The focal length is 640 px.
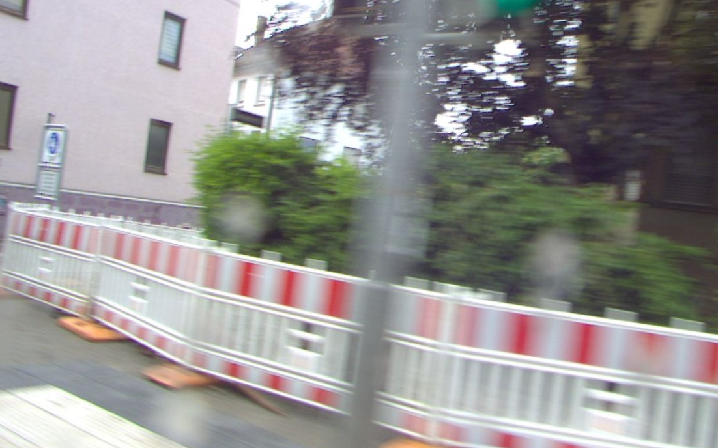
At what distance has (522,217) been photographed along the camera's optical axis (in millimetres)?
5683

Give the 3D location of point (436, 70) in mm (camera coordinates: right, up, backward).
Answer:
(312, 592, -2540)

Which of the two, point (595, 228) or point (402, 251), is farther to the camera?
point (595, 228)

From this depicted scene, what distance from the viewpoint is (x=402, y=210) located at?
8.26 feet

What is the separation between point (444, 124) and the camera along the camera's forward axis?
11.6 metres

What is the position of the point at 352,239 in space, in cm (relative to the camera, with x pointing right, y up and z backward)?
(-6, -17, -718)

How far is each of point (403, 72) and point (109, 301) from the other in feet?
16.8

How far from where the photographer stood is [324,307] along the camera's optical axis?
4536mm

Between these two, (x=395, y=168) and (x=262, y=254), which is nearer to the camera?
(x=395, y=168)

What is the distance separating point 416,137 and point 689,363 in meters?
2.43

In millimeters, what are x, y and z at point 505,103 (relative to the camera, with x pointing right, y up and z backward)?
(2333, 1843, -9976)

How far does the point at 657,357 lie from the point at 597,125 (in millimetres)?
4393

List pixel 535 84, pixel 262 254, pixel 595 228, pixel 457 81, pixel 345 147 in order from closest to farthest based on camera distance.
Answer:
pixel 595 228 < pixel 535 84 < pixel 262 254 < pixel 457 81 < pixel 345 147

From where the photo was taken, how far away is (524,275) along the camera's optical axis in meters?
5.72

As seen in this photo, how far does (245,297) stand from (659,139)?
419cm

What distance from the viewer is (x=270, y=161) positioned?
8.41 meters

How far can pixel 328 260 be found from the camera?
7373 mm

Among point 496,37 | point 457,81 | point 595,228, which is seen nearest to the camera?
point 496,37

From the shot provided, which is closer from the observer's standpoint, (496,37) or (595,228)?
(496,37)

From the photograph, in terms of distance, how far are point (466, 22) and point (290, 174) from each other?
19.6ft

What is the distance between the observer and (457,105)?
27.3 feet

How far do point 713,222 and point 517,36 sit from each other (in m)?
9.15

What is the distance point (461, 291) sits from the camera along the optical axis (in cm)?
620
